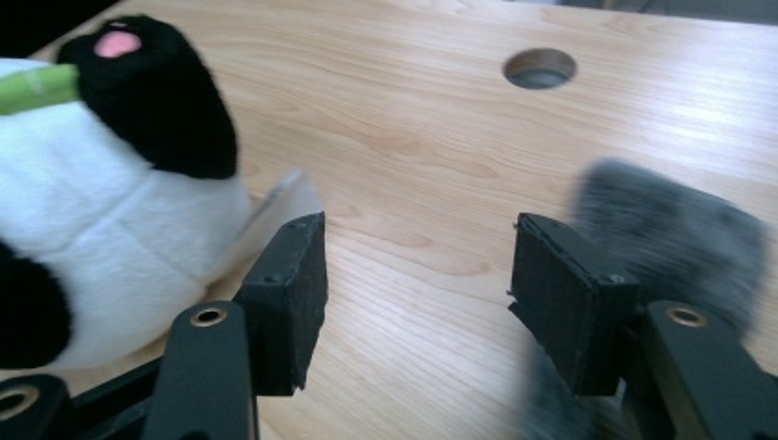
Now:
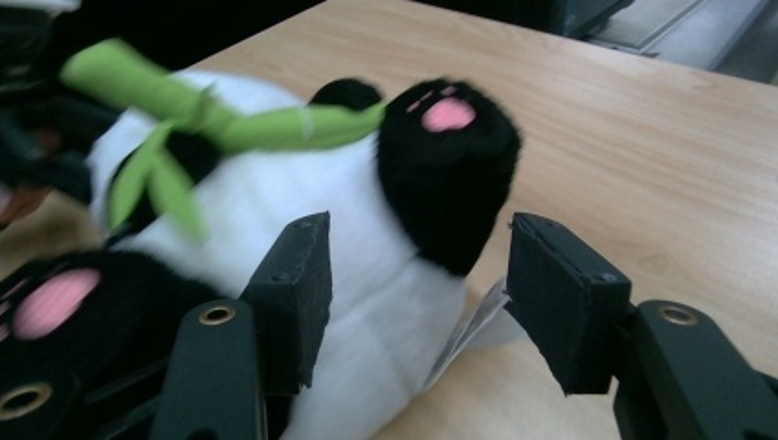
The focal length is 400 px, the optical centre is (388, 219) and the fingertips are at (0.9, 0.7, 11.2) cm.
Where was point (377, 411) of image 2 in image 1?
[158, 291]
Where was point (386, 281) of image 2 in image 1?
[126, 193]
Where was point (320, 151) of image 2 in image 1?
[63, 101]
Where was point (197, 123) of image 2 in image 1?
out of view
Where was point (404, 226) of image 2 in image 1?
[136, 149]
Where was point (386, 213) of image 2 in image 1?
[117, 142]
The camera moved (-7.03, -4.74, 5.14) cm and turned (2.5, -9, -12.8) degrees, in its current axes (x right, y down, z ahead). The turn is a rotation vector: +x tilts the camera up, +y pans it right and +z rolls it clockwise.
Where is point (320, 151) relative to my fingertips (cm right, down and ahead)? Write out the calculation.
Match in image 1: (63, 101)
Lens distortion: small
Without the rotation = (63, 101) rotated by (-2.5, 9, 12.8) degrees = (187, 76)
Disparity in x = 187 − 320 = -133 px
Pixels from centre = 187 − 388 = -201 px
Depth = (focal length × move right − pixels from centre × move ahead) ÷ disparity = (400 × (-7.03) − (-201) × 5.14) ÷ (-133) = (-2812 − (-1033.14)) ÷ (-133) = -1778.86 ÷ (-133) = 13.4 cm
Right of the camera = (x − centre x) × depth ÷ focal length = (320 − 388) × 13.4 ÷ 400 = -2.3 cm
Down from the camera = (y − centre y) × depth ÷ focal length = (151 − 219) × 13.4 ÷ 400 = -2.3 cm
From the fingertips = (right, down, depth) − fingertips = (-2.3, -2.3, 13.4) − (0.9, 0.7, 11.2) = (-3.2, -3.0, 2.2) cm
Would closing now pinch that exact spot? no
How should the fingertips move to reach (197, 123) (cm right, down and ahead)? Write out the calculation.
Match in image 1: out of view, so can't triangulate
Depth ≈ 13.4 cm
Right of the camera = (x − centre x) × depth ÷ focal length = (197 − 388) × 13.4 ÷ 400 = -6.4 cm
Down from the camera = (y − centre y) × depth ÷ focal length = (123 − 219) × 13.4 ÷ 400 = -3.2 cm
From the fingertips = (right, down, depth) − fingertips = (-6.4, -3.2, 13.4) − (0.9, 0.7, 11.2) = (-7.3, -3.9, 2.2) cm
Would closing now pinch that exact spot? no
